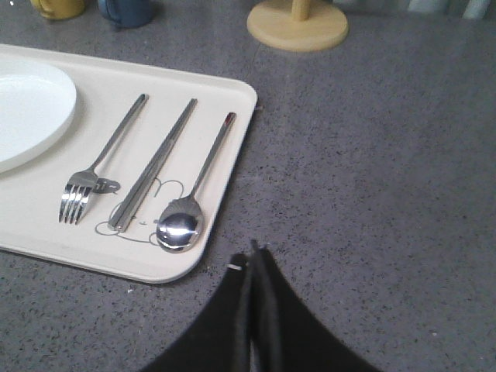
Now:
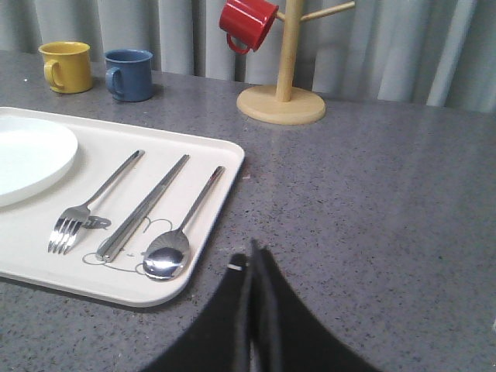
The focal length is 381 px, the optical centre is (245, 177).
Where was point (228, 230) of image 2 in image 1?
[241, 191]
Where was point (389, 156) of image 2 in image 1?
[417, 91]
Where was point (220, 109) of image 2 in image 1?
[228, 34]
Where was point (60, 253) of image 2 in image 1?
[71, 222]
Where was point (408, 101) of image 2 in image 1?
[443, 13]
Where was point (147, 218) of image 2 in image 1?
[157, 180]
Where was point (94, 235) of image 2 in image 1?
[105, 201]
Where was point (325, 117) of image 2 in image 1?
[346, 39]
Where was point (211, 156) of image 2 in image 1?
[221, 99]
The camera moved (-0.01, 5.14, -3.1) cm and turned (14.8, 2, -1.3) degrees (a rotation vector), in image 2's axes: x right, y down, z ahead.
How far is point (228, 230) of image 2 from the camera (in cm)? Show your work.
Match in image 1: (241, 191)
Lens distortion: small
With the camera's turn undone = (241, 191) rotated by (-14.8, -2, 1.3) degrees = (226, 293)
Parallax in y = 293 - 230 = 63 px
Pixels from centre = 293 - 177 = 116 px
Depth = (focal length * move down - pixels from centre * move ahead) / parallax = (381 * 5.14 - 116 * (-3.1)) / 63 = (1958.34 - (-359.6)) / 63 = 2317.94 / 63 = 36.8 cm
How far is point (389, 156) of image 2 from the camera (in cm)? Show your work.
Match in image 1: (417, 91)
Lens distortion: small
With the camera's turn undone = (417, 91) rotated by (-14.8, -2, 1.3) degrees = (398, 195)
Parallax in y = 195 - 156 = 39 px
Pixels from centre = 195 - 177 = 18 px
Depth = (focal length * move down - pixels from centre * move ahead) / parallax = (381 * 5.14 - 18 * (-3.1)) / 39 = (1958.34 - (-55.8)) / 39 = 2014.14 / 39 = 51.6 cm
